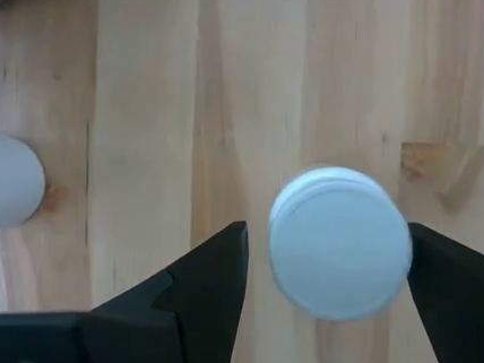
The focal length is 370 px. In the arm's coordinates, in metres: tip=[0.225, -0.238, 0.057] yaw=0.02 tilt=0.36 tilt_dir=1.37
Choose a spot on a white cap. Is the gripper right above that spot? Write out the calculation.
White cap: pixel (339, 245)
Where the gripper would land: (327, 238)
Offset right in the picture ≈ 0.003 m
Offset up in the picture ≈ -0.001 m
Picture right, in the arm's axes = (cos(yaw), sin(yaw)) = (cos(0.02), sin(0.02)) = (1.000, 0.020)
Picture up, in the arm's axes = (-sin(yaw), cos(yaw)) = (-0.020, 1.000)
Move = offset right × picture right + offset up × picture up = 0.003 × (1.000, 0.020) + (-0.001) × (-0.020, 1.000) = (0.003, -0.001) m
Goal = tip + move = (0.225, -0.238) + (0.003, -0.001) = (0.228, -0.239) m
Length of the move = √(0.003² + (-0.001)²) = 0.003 m
Lined up (within 0.02 m)? 0.003 < 0.02, so yes
